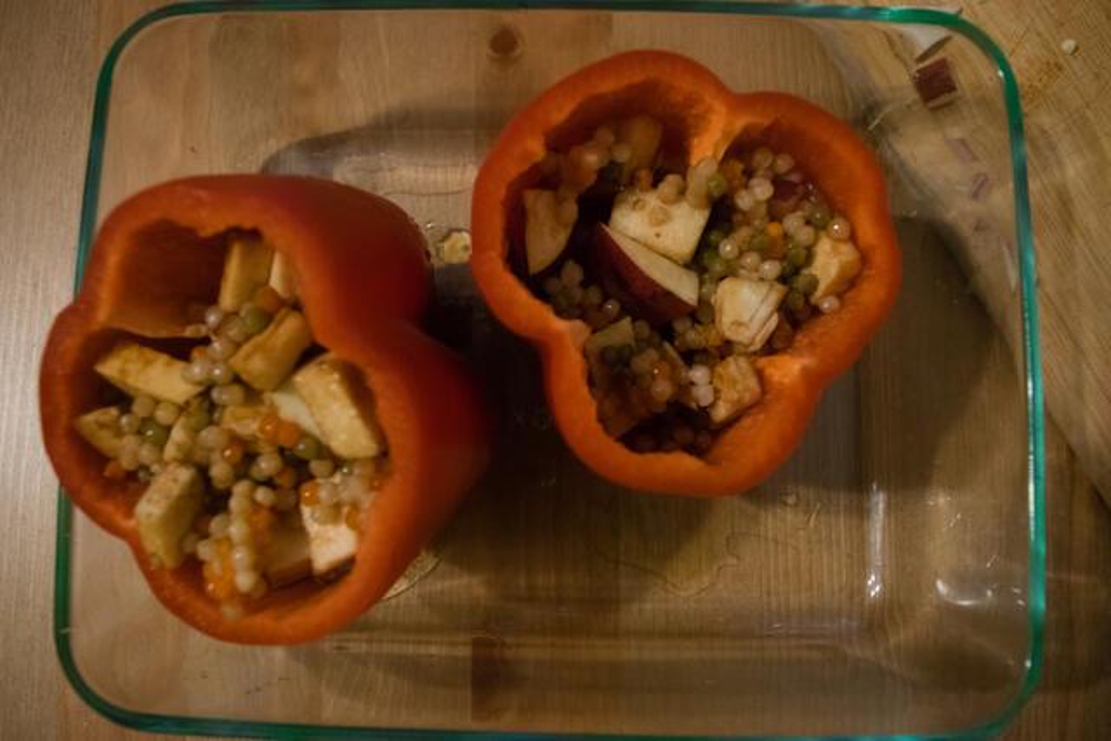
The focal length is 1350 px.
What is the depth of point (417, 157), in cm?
35.1
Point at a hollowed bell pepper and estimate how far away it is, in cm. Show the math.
Position in the image: (342, 318)
Edge pixels: (141, 193), (412, 557)
Apparent size = sqrt((412 - 141)^2 + (557 - 193)^2) = 454 px
Physical size ≈ 9.1 cm
Distance = focal length * physical size / apparent size = 1350 * 9.1 / 454 = 27.1 cm
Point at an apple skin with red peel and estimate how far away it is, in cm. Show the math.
Position in the image: (644, 278)
Edge pixels: (594, 238), (691, 311)
Apparent size = sqrt((691 - 594)^2 + (311 - 238)^2) = 121 px
Physical size ≈ 2.6 cm
Distance = focal length * physical size / apparent size = 1350 * 2.6 / 121 = 29.0 cm
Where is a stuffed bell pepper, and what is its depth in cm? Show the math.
Position in the image: (259, 401)
Edge pixels: (193, 179), (325, 630)
Apparent size = sqrt((325 - 193)^2 + (630 - 179)^2) = 470 px
Physical size ≈ 9.4 cm
Distance = focal length * physical size / apparent size = 1350 * 9.4 / 470 = 27.0 cm
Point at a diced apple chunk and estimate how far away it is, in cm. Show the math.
Position in the image: (169, 512)
Edge pixels: (157, 561), (181, 465)
Apparent size = sqrt((181 - 157)^2 + (561 - 465)^2) = 99 px
Physical size ≈ 1.9 cm
Distance = focal length * physical size / apparent size = 1350 * 1.9 / 99 = 25.9 cm
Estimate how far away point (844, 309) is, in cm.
28.9
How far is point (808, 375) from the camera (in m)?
0.282
